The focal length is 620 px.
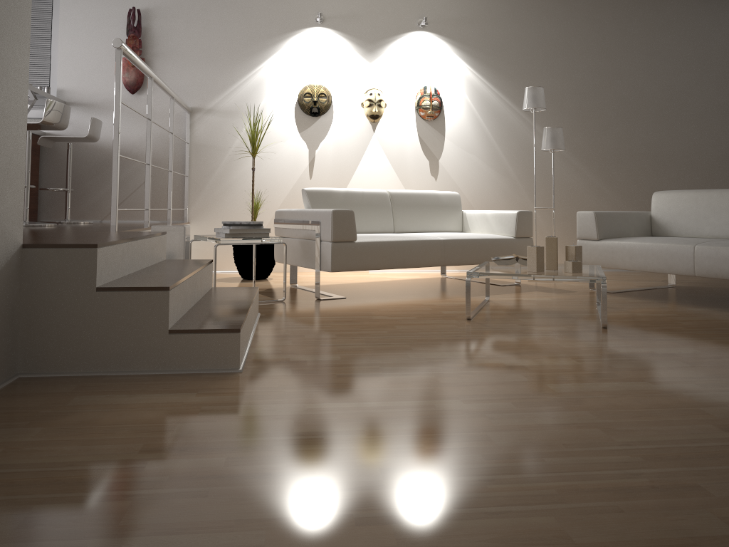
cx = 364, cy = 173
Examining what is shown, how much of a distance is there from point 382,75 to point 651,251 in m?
2.91

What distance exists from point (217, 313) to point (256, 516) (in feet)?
4.67

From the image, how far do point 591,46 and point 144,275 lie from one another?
5074 millimetres

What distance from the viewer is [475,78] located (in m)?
6.01

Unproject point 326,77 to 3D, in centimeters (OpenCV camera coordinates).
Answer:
(-36, -90, 585)

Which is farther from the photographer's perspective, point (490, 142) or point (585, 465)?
point (490, 142)

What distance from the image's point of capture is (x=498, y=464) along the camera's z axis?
142cm

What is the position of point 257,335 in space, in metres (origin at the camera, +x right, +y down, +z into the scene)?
(-0.49, 0.74, 2.85)

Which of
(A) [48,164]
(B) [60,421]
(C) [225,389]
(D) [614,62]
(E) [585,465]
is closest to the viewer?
(E) [585,465]

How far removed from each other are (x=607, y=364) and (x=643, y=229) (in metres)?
2.57

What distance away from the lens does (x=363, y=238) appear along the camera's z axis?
411 centimetres

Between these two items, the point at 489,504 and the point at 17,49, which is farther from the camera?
the point at 17,49

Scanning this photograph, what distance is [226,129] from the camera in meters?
5.72

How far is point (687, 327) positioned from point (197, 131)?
4215mm

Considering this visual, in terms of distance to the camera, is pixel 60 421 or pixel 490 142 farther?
pixel 490 142

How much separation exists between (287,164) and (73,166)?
1894mm

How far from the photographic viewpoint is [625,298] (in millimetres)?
4172

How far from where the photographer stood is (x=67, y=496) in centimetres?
125

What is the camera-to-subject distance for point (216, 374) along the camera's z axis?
217 centimetres

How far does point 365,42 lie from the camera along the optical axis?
233 inches

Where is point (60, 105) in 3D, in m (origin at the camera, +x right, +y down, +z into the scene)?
(-2.08, -0.46, 4.27)

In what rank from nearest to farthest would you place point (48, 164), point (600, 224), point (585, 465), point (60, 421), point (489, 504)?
point (489, 504) → point (585, 465) → point (60, 421) → point (600, 224) → point (48, 164)

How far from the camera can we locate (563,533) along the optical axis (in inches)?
44.3
